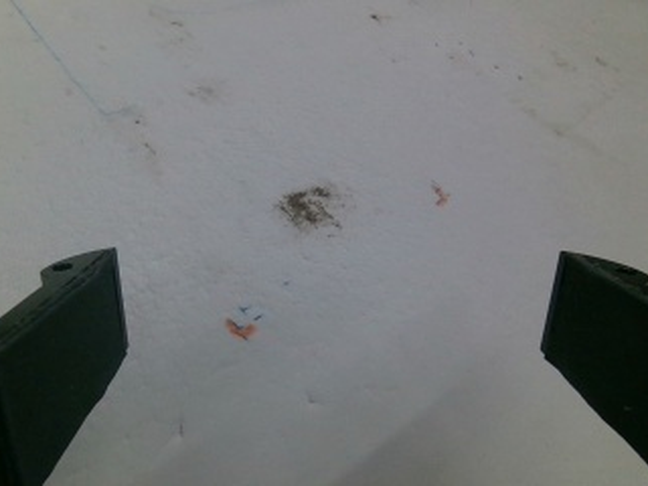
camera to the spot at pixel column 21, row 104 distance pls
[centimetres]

Around 15.7cm.

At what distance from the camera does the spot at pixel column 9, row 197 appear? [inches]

Around 5.2in.

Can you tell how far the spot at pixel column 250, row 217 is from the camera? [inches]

Around 5.9in.

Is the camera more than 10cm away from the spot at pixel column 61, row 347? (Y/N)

N.

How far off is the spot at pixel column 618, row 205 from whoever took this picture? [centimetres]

Around 20.4cm.

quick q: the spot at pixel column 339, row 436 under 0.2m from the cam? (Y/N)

Y.

